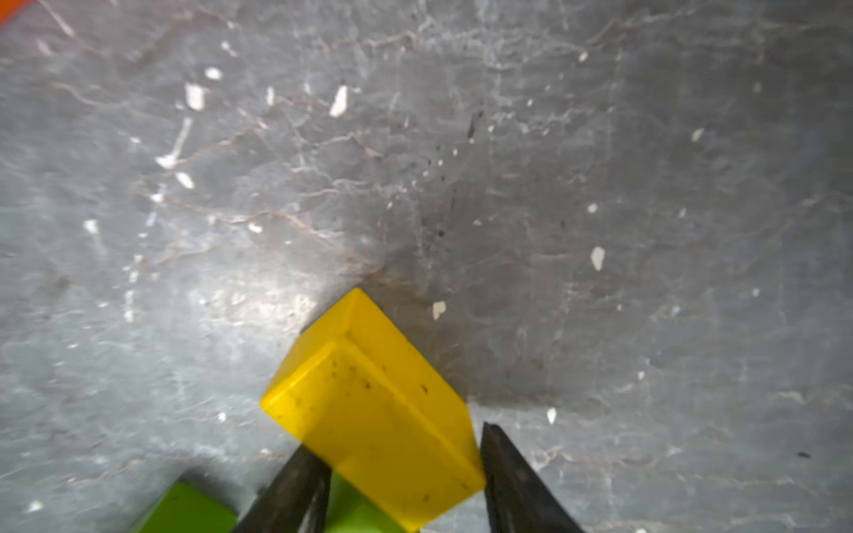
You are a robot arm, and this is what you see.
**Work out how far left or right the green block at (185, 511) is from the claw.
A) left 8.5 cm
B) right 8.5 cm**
A

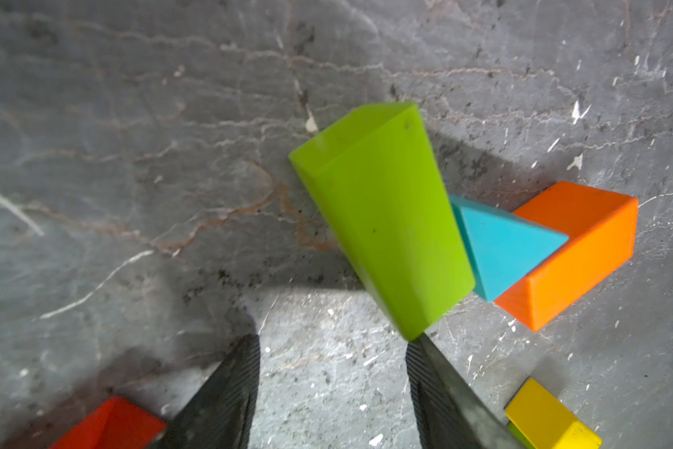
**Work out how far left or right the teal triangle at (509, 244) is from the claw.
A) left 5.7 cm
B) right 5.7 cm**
B

